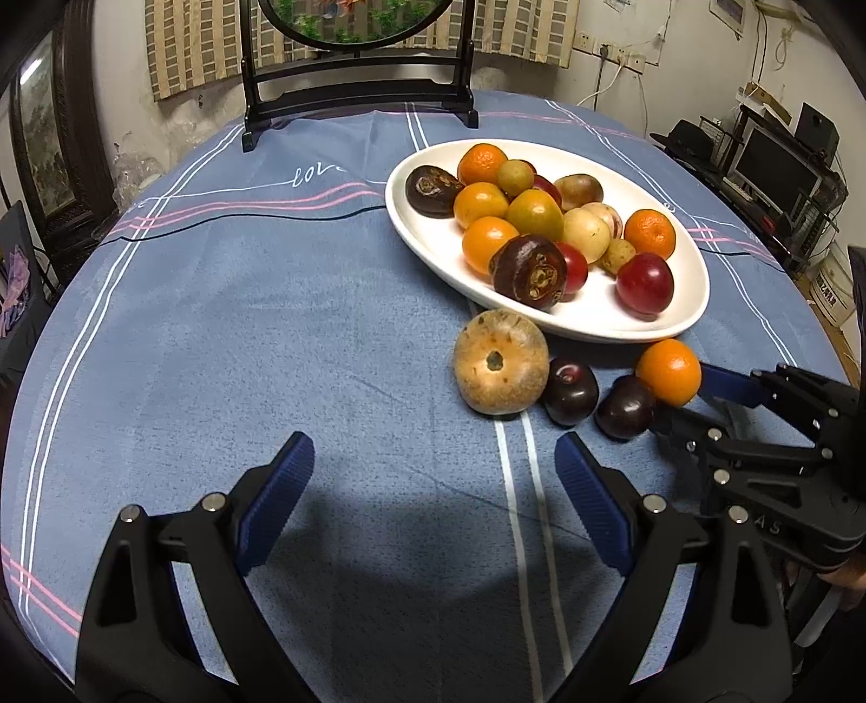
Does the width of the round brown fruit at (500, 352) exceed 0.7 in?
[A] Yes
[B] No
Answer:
[A] Yes
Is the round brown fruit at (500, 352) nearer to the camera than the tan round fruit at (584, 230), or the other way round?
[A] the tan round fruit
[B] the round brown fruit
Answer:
[B] the round brown fruit
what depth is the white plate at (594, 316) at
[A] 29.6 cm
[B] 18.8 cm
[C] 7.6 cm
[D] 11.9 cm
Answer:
[B] 18.8 cm
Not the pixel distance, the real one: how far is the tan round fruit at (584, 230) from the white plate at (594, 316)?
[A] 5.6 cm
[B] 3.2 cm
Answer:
[A] 5.6 cm
